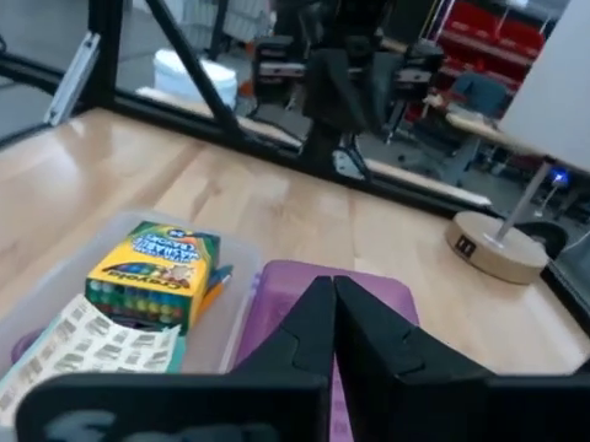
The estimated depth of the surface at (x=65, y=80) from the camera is 54.3cm.
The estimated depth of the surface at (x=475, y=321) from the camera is 43.3cm.
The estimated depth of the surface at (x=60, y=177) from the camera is 42.9cm.
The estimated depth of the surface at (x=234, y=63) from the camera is 248.3cm.
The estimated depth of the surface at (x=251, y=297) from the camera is 31.4cm.
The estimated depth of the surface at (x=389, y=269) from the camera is 47.3cm.
